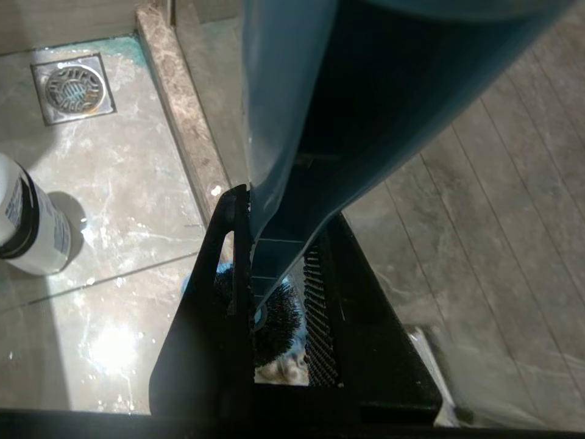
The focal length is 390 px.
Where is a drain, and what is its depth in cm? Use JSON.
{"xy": [74, 84], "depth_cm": 50.5}
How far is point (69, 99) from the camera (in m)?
0.500
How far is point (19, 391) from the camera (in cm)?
40.2
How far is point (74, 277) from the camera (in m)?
0.448
